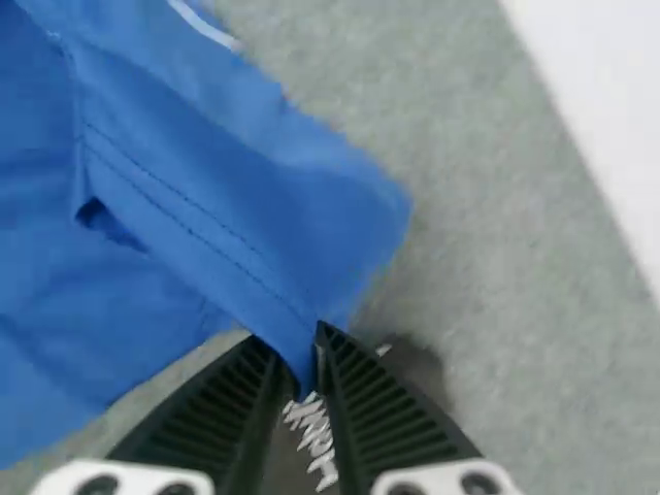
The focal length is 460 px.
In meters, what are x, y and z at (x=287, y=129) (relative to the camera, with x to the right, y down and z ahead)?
(-0.027, -0.060, 0.233)

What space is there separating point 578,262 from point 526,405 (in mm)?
121

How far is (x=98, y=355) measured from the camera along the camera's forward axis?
21.0 centimetres

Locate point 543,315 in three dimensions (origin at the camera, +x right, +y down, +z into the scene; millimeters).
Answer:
(159, 52, 364)

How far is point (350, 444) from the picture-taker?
0.283 feet

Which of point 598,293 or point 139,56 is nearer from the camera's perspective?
point 139,56

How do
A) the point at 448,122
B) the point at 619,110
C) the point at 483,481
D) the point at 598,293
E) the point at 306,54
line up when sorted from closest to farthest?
1. the point at 483,481
2. the point at 306,54
3. the point at 448,122
4. the point at 619,110
5. the point at 598,293

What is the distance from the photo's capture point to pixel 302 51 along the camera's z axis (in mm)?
254

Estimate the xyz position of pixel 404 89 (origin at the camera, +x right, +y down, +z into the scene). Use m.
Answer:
(0.040, -0.098, 0.286)

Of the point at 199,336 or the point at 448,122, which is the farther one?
the point at 448,122

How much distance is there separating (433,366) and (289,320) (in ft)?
0.709

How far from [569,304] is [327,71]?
26.7cm

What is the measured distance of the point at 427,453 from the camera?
83 mm

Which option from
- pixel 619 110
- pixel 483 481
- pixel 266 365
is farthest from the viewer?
pixel 619 110

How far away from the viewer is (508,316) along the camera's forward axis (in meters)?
0.347

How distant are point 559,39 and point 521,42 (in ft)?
0.088

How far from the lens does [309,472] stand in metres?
0.269

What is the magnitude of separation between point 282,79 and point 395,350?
0.172 m

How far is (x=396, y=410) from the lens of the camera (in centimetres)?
9.5

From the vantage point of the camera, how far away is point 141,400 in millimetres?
228

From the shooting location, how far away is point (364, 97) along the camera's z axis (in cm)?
27.4

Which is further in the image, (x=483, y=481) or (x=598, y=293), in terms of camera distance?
(x=598, y=293)

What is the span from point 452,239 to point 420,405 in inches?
9.10
